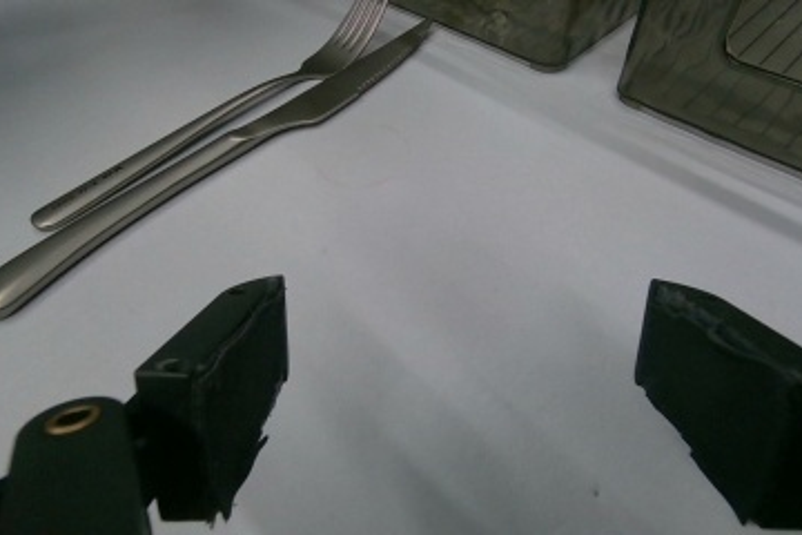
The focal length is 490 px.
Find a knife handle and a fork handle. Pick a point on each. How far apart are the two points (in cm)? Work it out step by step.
Knife handle: pixel (23, 277), depth ≈ 16.5 cm
Fork handle: pixel (79, 201), depth ≈ 18.8 cm
Difference across the image ≈ 2.9 cm
Depth difference = 18.8 − 16.5 = 2.3 cm
Distance = √(difference across the image² + depth difference²) = √(2.9² + 2.3²) = 3.7 cm
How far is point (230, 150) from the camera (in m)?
0.200
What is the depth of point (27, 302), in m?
0.163
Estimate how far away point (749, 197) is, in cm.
17.2
